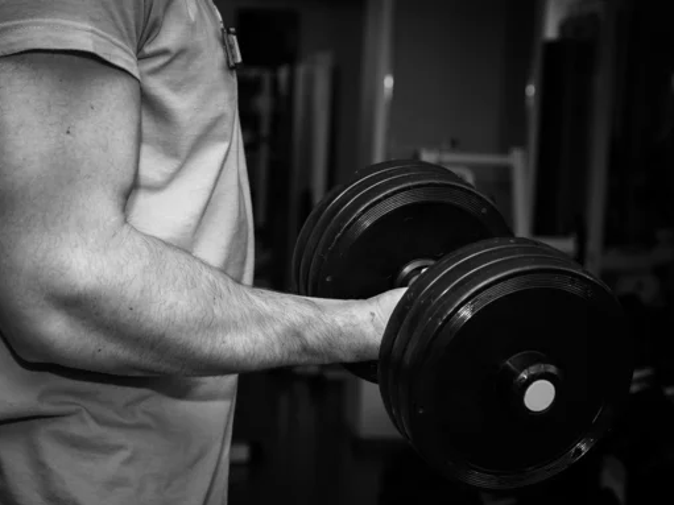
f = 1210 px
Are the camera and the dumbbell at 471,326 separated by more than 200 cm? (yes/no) No.
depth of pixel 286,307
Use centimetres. 100
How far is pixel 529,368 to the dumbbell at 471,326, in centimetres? 7
